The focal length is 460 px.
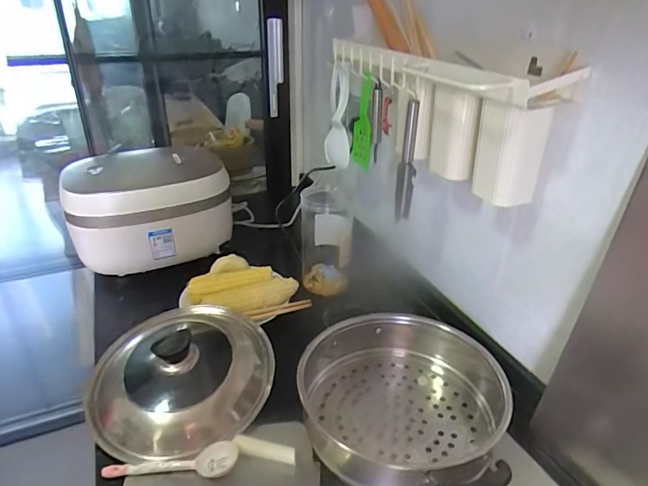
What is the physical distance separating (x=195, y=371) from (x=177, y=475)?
173 millimetres

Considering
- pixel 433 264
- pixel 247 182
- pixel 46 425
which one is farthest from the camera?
pixel 247 182

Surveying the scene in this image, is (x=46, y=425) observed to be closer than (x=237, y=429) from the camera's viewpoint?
No

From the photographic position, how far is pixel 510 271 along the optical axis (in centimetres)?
68.6

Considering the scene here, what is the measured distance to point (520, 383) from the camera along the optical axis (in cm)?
67.0

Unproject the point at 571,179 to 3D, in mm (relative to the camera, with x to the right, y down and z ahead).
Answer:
(305, -78, 566)

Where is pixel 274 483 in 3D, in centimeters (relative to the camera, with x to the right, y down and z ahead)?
(-6.0, 29.1, 55.4)

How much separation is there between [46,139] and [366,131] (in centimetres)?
147.3

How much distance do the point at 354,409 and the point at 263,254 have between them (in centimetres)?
49.6

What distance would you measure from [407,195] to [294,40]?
2.203 feet

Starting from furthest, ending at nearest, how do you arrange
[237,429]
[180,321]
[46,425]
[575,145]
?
[46,425], [180,321], [237,429], [575,145]

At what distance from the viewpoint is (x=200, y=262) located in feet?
3.188

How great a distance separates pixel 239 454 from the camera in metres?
0.583

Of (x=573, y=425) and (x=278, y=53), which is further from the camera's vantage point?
(x=278, y=53)

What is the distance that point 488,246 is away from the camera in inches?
27.75

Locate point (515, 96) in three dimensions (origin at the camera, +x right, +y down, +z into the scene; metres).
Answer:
(0.205, -0.157, 0.491)

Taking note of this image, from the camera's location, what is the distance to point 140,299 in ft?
3.009

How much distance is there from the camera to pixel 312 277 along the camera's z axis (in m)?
0.941

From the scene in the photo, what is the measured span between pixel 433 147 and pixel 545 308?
28.1cm

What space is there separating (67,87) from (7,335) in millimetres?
1186

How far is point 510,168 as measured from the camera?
55.3 centimetres

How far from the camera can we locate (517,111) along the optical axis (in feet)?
1.694

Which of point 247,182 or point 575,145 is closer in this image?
point 575,145
